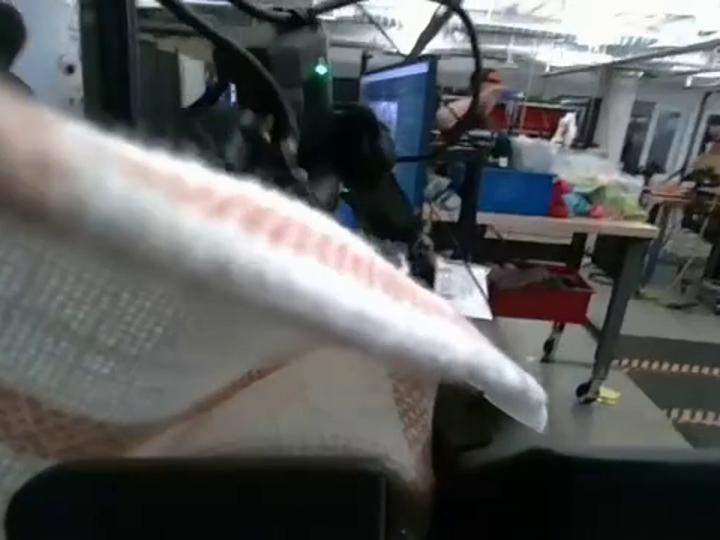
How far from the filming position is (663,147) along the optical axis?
4.818 m

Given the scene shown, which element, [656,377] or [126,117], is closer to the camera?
[126,117]

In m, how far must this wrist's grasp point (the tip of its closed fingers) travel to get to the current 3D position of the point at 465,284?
1.207

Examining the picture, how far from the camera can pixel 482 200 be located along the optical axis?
2.488m

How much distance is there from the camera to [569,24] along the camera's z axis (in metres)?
4.611

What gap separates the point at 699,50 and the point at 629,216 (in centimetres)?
319.3

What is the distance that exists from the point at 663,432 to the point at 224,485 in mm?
3102

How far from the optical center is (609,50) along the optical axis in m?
4.661

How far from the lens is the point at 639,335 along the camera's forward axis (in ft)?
12.275

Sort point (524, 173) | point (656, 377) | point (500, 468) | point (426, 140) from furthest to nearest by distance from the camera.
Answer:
point (656, 377), point (524, 173), point (426, 140), point (500, 468)

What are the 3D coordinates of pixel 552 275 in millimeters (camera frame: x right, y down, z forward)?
(1121, 31, 2885)

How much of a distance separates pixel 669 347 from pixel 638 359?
1.366ft

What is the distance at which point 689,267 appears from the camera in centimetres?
476.1

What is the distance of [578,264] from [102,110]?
9.557 feet

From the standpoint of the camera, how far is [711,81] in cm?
464.0

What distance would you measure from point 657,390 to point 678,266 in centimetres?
241.7

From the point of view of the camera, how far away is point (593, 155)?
279.8cm

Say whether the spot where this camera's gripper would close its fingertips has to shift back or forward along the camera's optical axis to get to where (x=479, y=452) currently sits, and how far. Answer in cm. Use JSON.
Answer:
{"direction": "back", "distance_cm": 5.0}

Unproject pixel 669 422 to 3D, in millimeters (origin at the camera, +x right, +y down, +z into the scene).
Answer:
(1661, 819, 2664)

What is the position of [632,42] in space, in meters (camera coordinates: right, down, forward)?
(2.542, -2.129, 4.638)

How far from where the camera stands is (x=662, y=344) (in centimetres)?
359.6

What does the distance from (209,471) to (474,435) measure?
39mm

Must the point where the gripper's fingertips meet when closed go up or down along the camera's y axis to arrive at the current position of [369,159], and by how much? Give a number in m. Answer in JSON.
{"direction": "up", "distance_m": 0.098}

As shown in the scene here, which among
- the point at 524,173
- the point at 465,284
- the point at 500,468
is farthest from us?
the point at 524,173

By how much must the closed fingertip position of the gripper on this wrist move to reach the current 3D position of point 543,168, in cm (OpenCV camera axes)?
(93.3, -53.8, 242.3)

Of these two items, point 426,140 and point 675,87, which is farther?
point 675,87
